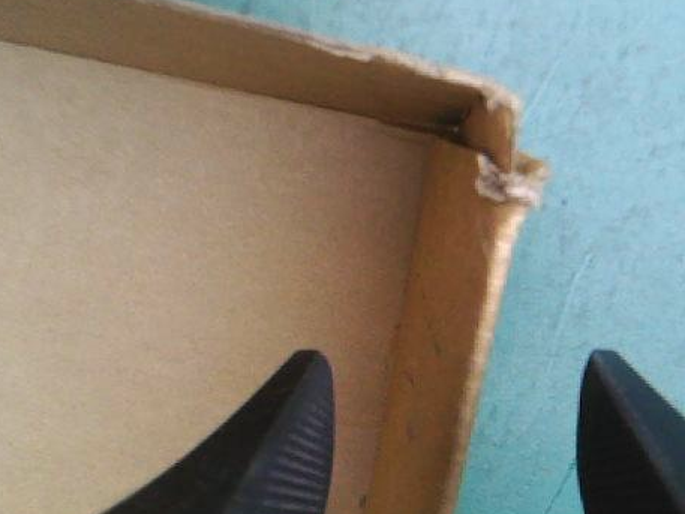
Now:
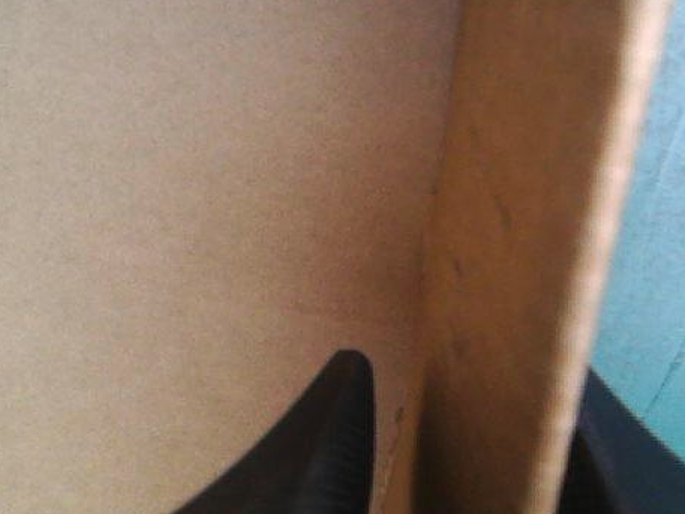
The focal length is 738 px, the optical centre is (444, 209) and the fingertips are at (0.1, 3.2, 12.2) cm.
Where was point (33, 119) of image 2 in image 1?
[106, 265]
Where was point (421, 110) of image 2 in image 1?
[389, 267]
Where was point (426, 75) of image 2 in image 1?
[393, 244]
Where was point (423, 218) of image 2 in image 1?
[389, 345]
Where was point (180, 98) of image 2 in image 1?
[217, 254]
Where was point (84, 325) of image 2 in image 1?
[124, 424]
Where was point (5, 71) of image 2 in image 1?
[89, 230]
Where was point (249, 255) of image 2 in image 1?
[256, 371]
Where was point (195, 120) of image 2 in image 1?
[227, 270]
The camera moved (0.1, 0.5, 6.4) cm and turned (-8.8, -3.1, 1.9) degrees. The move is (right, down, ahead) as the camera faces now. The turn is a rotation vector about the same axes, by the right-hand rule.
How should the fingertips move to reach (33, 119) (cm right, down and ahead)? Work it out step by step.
In image 1: (106, 265)
Lens distortion: small
Corrected for the turn = (106, 265) rotated by (8.8, 3.1, -1.9) degrees = (154, 162)
Disparity in x = 154 - 33 = 121 px
Pixels from centre = 154 - 444 = -290 px
Depth = (focal length * move right - pixels from centre * move ahead) / disparity = (738 * 0.1 - (-290) * 6.4) / 121 = (73.8 - (-1856)) / 121 = 1929.8 / 121 = 15.9 cm
Right of the camera = (x - centre x) * depth / focal length = (33 - 444) * 15.9 / 738 = -8.9 cm
Down from the camera = (y - centre y) * depth / focal length = (119 - 209) * 15.9 / 738 = -1.9 cm
From the fingertips = (right, down, depth) - fingertips = (-8.9, -1.9, 15.9) - (0.1, 3.2, 12.2) = (-9.0, -5.1, 3.7) cm
Would closing now pinch that exact spot? no
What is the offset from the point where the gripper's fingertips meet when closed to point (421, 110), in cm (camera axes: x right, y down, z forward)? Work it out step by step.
In image 1: (389, 267)
Lens distortion: small
Corrected for the turn = (389, 267) rotated by (8.8, 3.1, -1.9) degrees = (429, 155)
Disparity in y = 155 - 110 = 45 px
Pixels from centre = 155 - 209 = -54 px
Depth = (focal length * move down - pixels from centre * move ahead) / disparity = (738 * 0.5 - (-54) * 6.4) / 45 = (369 - (-345.6)) / 45 = 714.6 / 45 = 15.9 cm
Right of the camera = (x - centre x) * depth / focal length = (421 - 444) * 15.9 / 738 = -0.5 cm
Down from the camera = (y - centre y) * depth / focal length = (110 - 209) * 15.9 / 738 = -2.1 cm
From the fingertips = (right, down, depth) - fingertips = (-0.5, -2.1, 15.9) - (0.1, 3.2, 12.2) = (-0.6, -5.3, 3.7) cm
Would closing now pinch that exact spot? no
